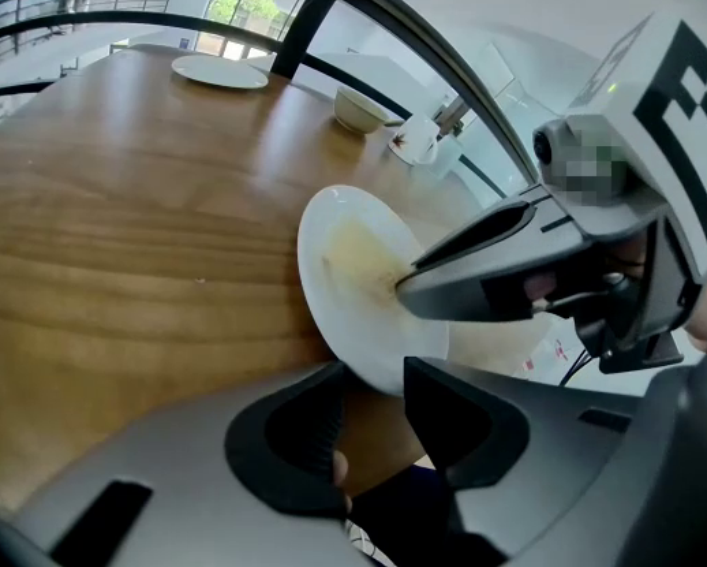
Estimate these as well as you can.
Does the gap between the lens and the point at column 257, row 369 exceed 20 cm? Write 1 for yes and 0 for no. 0
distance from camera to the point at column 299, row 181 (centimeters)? 17.5
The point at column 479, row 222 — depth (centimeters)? 11.2
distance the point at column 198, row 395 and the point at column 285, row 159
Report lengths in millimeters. 200
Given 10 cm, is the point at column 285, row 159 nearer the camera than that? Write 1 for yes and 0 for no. 0
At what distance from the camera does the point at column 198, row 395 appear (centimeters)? 7.6
